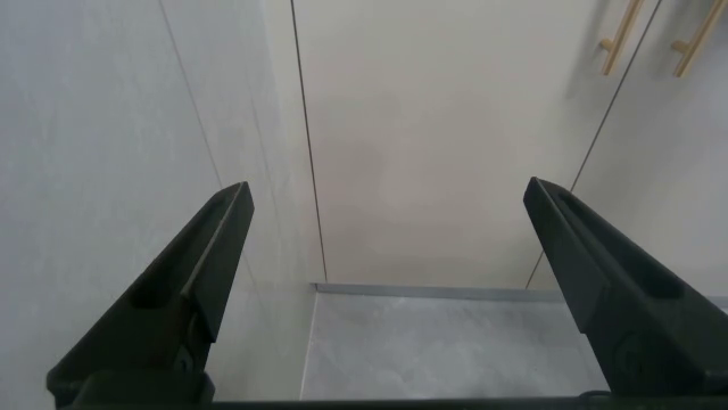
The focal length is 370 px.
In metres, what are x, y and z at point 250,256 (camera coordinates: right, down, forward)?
(-0.124, 0.055, 0.405)

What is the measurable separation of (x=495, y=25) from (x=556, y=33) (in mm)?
73

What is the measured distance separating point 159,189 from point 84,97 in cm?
7.2

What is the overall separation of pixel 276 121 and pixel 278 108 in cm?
1.8

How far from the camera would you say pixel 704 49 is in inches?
17.17

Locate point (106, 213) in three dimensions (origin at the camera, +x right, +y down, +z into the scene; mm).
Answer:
(-133, 4, 189)

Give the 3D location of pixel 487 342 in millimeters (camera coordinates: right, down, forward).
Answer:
(266, 292, 794)

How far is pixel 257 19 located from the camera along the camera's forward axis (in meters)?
0.395

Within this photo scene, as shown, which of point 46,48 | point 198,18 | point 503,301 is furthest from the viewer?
point 503,301

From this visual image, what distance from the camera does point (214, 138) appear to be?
30.5cm

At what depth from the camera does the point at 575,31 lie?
0.422m

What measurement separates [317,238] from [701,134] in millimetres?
598

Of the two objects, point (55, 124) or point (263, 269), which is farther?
point (263, 269)

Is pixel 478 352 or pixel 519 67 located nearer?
pixel 519 67

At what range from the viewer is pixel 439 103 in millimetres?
487

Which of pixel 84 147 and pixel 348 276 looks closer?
pixel 84 147

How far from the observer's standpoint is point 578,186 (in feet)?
1.888

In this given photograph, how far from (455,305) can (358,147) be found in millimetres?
491

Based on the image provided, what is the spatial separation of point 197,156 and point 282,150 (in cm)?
23.5

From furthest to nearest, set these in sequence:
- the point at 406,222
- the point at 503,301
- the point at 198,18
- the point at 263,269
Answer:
the point at 503,301
the point at 406,222
the point at 263,269
the point at 198,18

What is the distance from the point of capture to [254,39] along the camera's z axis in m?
0.389

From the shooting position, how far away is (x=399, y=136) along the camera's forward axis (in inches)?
20.60

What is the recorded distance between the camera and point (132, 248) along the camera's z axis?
21.0cm
